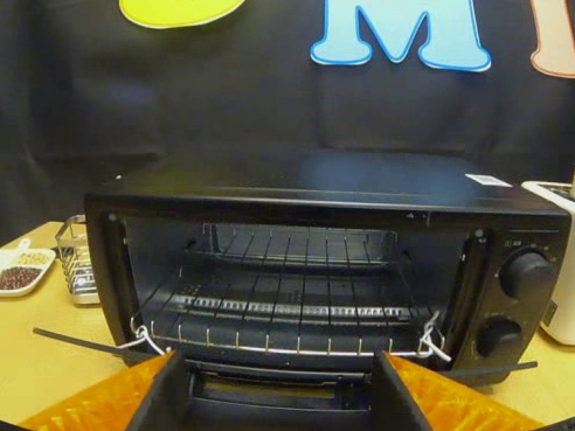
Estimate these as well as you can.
The range from the camera to point (530, 396) is 239mm.
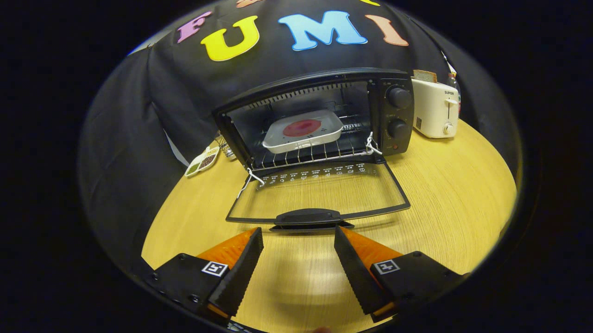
The range from the camera to the black toaster oven seen at (389, 115) is 189mm.
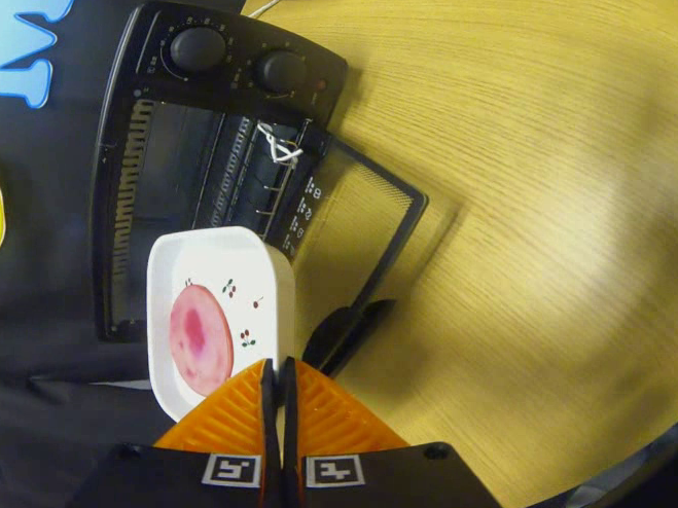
The range from the camera to point (272, 304) is 141mm.
